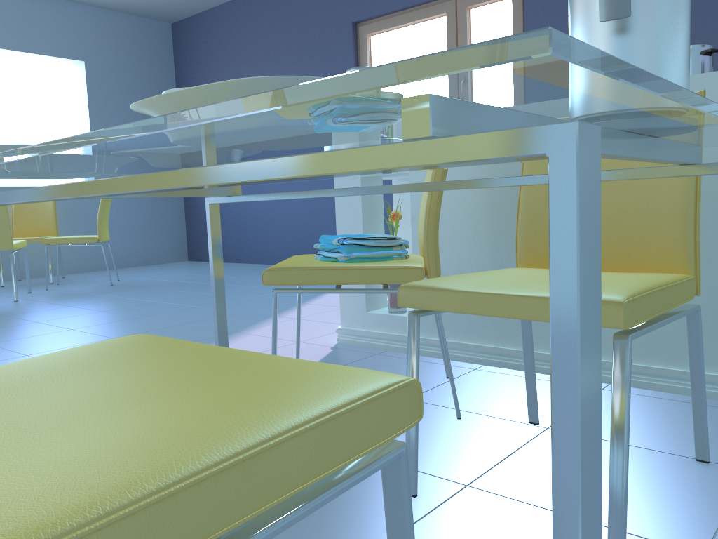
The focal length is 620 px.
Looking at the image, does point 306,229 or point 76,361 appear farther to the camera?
point 306,229

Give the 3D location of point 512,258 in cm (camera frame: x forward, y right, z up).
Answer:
(188, 46, 3)

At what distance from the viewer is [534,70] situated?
0.30 metres

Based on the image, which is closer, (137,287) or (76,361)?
(76,361)

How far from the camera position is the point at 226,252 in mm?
6328

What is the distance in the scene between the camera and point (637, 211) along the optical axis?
3.85 feet

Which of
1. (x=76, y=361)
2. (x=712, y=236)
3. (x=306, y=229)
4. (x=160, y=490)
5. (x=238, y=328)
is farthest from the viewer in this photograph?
(x=306, y=229)

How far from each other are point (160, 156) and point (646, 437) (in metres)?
1.17

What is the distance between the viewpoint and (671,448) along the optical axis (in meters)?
1.26

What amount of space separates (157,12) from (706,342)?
6.06 metres

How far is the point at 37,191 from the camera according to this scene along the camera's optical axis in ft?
2.25

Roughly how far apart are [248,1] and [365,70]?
5970 millimetres

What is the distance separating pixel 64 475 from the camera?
13.5 inches

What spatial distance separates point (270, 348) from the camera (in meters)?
2.34

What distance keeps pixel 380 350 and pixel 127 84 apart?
507 cm

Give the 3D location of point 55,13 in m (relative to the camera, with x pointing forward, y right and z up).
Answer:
(5.63, -2.74, 2.31)

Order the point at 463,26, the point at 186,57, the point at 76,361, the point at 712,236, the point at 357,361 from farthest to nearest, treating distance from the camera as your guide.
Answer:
the point at 186,57 → the point at 463,26 → the point at 357,361 → the point at 712,236 → the point at 76,361

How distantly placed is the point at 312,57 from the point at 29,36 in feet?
8.25

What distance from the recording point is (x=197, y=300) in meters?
3.72

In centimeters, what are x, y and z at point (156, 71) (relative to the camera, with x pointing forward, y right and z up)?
(641, -209, 204)

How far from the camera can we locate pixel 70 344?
8.45 feet

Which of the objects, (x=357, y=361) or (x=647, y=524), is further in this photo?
(x=357, y=361)

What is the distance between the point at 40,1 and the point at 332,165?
247 inches
